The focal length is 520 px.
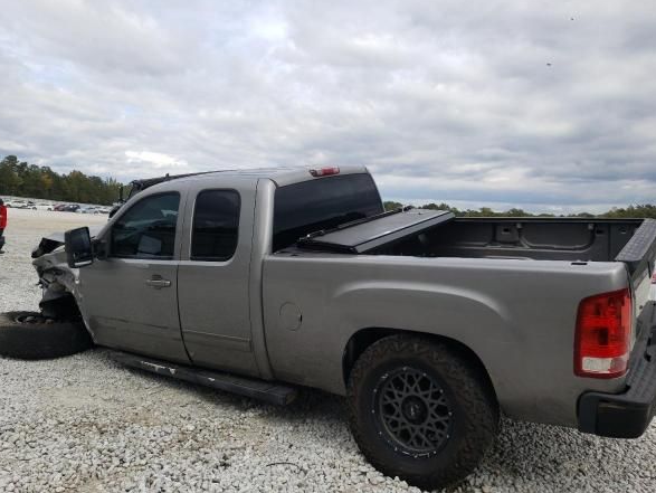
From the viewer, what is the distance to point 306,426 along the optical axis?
361 cm

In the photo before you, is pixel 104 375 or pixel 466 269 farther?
pixel 104 375

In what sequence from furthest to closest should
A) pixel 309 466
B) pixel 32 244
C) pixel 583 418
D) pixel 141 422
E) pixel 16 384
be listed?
pixel 32 244 > pixel 16 384 > pixel 141 422 > pixel 309 466 > pixel 583 418

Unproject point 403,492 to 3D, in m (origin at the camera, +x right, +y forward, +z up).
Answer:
(0.40, 2.75, -1.30)

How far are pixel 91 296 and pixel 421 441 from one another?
321cm

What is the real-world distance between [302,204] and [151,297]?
55.6 inches

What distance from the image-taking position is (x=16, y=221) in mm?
37761

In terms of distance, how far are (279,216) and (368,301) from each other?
102cm

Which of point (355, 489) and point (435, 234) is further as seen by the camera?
point (435, 234)

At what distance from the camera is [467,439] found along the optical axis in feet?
8.60

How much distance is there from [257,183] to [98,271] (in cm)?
181

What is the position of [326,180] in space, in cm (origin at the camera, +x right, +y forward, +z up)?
(-1, 418, 53)

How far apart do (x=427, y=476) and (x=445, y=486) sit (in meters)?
0.11

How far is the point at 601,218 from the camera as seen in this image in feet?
13.5

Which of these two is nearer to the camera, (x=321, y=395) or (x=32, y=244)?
(x=321, y=395)

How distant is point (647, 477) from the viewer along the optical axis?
117 inches

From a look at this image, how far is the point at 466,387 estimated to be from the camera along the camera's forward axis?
2.62 meters

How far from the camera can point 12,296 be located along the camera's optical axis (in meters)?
8.08

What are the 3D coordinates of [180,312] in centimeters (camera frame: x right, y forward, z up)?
(-110, 390, -49)

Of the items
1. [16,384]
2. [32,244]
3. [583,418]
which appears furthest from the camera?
[32,244]

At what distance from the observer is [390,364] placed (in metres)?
2.88

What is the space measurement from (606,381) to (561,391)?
0.20 meters

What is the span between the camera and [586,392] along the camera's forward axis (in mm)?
2405
